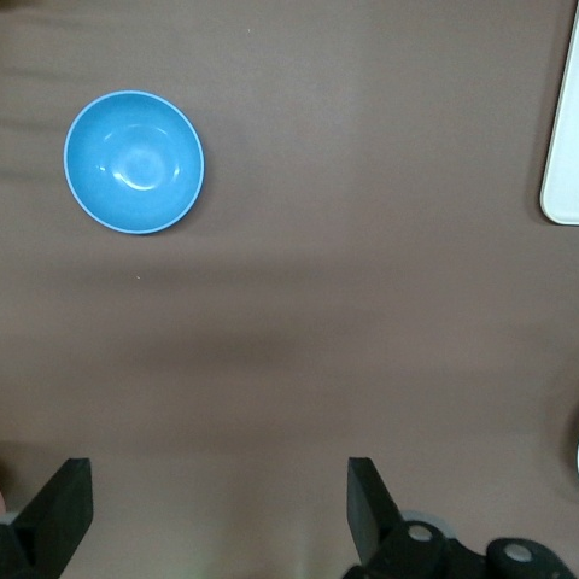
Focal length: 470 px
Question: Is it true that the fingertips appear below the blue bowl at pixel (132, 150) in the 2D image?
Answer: Yes.

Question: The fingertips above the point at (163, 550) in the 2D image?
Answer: Yes.

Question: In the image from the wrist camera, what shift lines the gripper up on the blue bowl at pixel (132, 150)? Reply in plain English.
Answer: 11.3 cm left and 18.4 cm up should do it.

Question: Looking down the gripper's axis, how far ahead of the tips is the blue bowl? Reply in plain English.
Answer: Estimated 33.7 cm.

